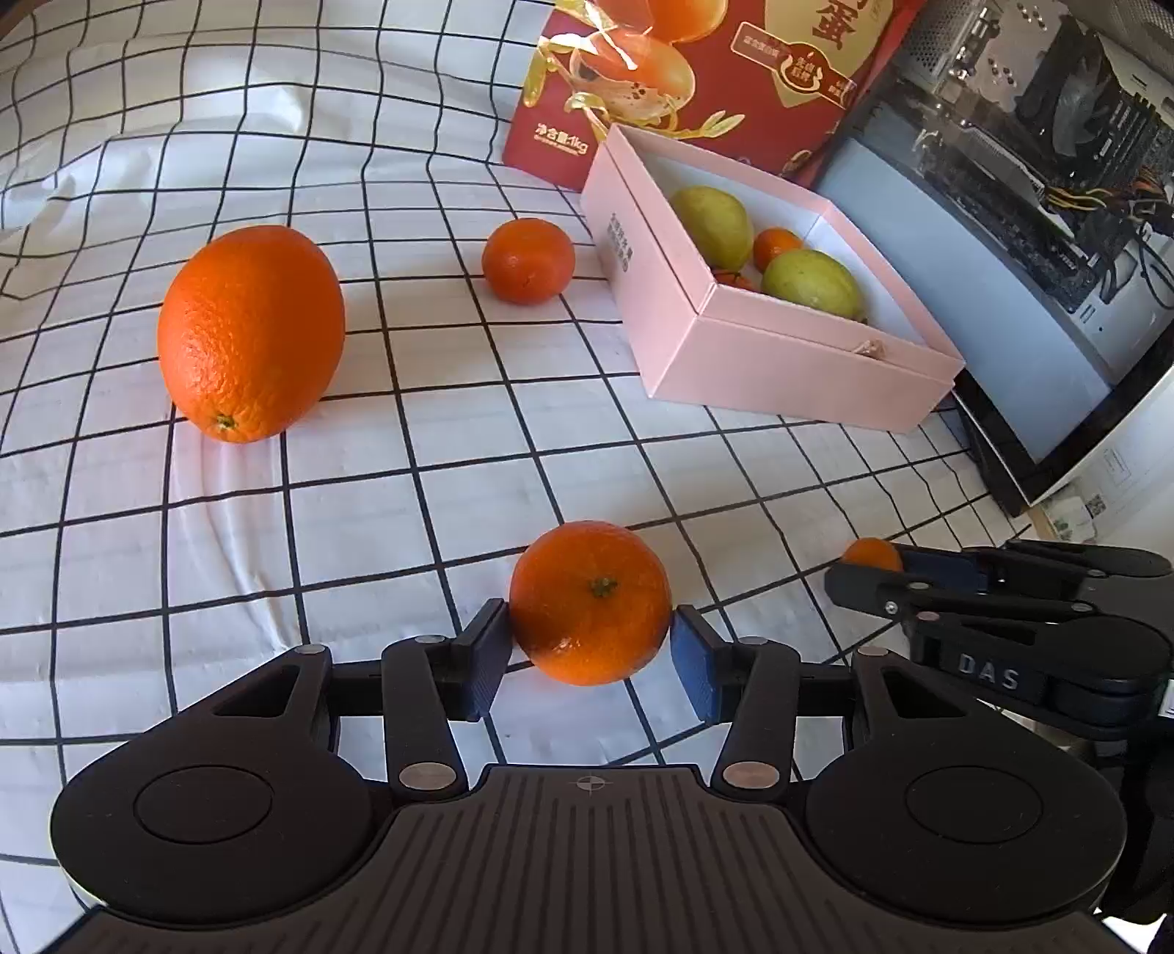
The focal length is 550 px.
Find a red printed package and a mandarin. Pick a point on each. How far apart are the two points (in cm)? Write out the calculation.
Red printed package: at (734, 81), depth ≈ 29.6 cm
Mandarin: at (591, 602), depth ≈ 12.9 cm
Offset in the image plane ≈ 32.4 cm
Depth offset = 29.6 - 12.9 = 16.7 cm
Straight-line distance = √(offset in the image plane² + depth offset²) = √(32.4² + 16.7²) = 36.5 cm
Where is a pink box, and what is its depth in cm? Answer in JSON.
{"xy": [771, 360], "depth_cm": 24.3}
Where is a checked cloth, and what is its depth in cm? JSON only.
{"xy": [441, 441], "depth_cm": 20.3}
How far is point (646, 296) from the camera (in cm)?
25.7
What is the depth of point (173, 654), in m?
0.125
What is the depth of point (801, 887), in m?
0.041
